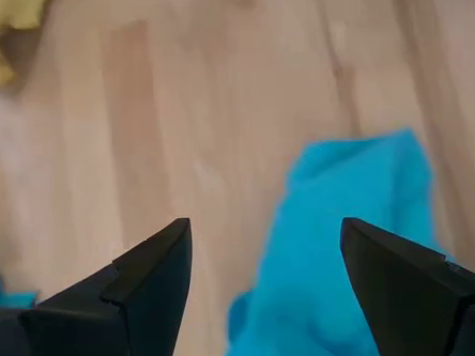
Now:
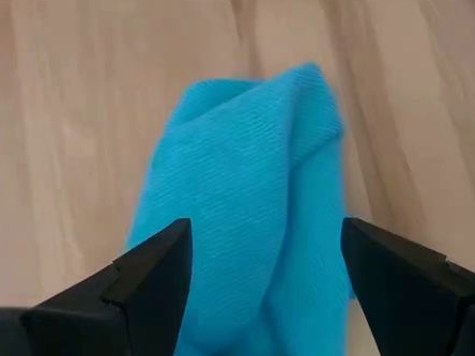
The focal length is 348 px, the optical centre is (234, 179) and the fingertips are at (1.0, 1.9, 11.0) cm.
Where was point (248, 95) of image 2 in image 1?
[355, 157]
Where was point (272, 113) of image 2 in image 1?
[374, 171]
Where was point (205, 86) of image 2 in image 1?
[320, 148]
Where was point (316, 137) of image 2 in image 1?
[410, 190]
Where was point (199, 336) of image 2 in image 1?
[327, 334]
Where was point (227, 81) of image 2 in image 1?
[335, 142]
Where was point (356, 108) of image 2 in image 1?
[444, 167]
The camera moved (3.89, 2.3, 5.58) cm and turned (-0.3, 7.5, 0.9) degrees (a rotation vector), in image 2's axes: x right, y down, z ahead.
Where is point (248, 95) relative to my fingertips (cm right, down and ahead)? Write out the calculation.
Same point in image 1: (355, 157)
Lens distortion: small
Without the rotation = (355, 157) rotated by (0.3, -7.5, -0.9) degrees = (306, 154)
Shift in y = 154 - 95 = 59 px
Pixels from centre = 154 - 179 = -25 px
Depth = (focal length * move down - pixels from centre * move ahead) / shift = (348 * 2.3 - (-25) * 5.58) / 59 = (800.4 - (-139.5)) / 59 = 939.9 / 59 = 15.9 cm
Right of the camera = (x - centre x) * depth / focal length = (248 - 234) * 15.9 / 348 = 0.6 cm
Down from the camera = (y - centre y) * depth / focal length = (95 - 179) * 15.9 / 348 = -3.8 cm
From the fingertips = (right, down, depth) - fingertips = (0.6, -3.8, 15.9) - (1.0, 1.9, 11.0) = (-0.4, -5.7, 4.9) cm
Would the fingertips close on that exact spot? no
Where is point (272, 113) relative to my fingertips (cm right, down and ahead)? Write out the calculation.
Same point in image 1: (374, 171)
Lens distortion: small
Without the rotation = (374, 171) rotated by (0.3, -7.5, -0.9) degrees = (323, 168)
Shift in y = 168 - 113 = 55 px
Pixels from centre = 168 - 179 = -11 px
Depth = (focal length * move down - pixels from centre * move ahead) / shift = (348 * 2.3 - (-11) * 5.58) / 55 = (800.4 - (-61.38)) / 55 = 861.78 / 55 = 15.7 cm
Right of the camera = (x - centre x) * depth / focal length = (272 - 234) * 15.7 / 348 = 1.7 cm
Down from the camera = (y - centre y) * depth / focal length = (113 - 179) * 15.7 / 348 = -3.0 cm
From the fingertips = (right, down, depth) - fingertips = (1.7, -3.0, 15.7) - (1.0, 1.9, 11.0) = (0.7, -4.9, 4.7) cm
Would the fingertips close on that exact spot? no
